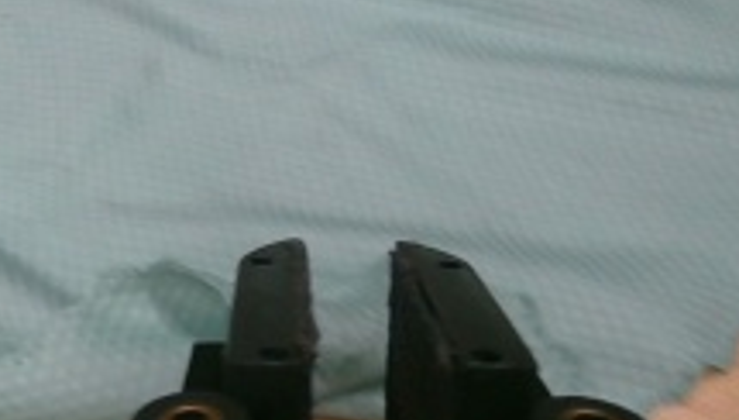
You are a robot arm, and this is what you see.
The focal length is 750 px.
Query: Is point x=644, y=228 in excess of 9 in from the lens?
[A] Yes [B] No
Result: B
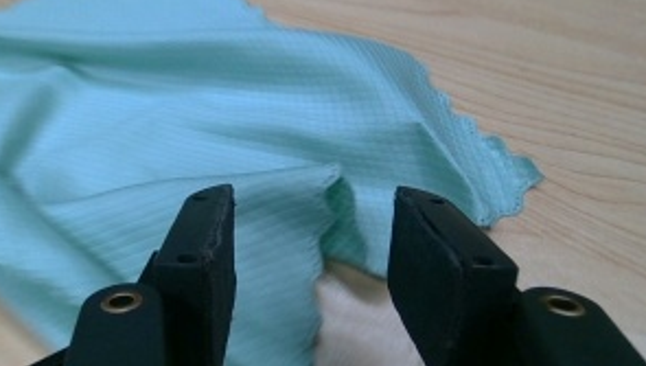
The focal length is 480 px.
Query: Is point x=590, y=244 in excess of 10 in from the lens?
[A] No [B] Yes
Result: A
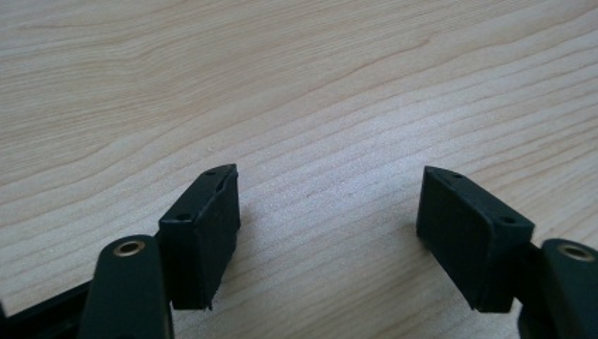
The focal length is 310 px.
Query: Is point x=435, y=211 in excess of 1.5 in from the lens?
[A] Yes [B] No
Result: A
